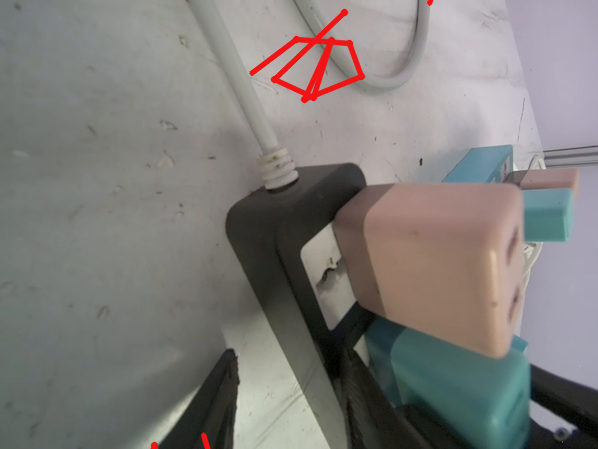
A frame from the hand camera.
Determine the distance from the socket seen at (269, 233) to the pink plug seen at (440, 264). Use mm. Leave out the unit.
47
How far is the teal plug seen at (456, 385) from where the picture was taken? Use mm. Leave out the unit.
78
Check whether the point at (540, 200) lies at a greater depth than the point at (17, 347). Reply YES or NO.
YES
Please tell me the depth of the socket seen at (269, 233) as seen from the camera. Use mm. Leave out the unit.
76
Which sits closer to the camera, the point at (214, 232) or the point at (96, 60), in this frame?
point at (96, 60)
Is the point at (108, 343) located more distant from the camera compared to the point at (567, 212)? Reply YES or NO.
NO
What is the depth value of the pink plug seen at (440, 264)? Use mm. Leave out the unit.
65
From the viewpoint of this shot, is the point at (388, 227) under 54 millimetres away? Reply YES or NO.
NO
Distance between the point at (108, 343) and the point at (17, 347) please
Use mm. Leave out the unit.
19
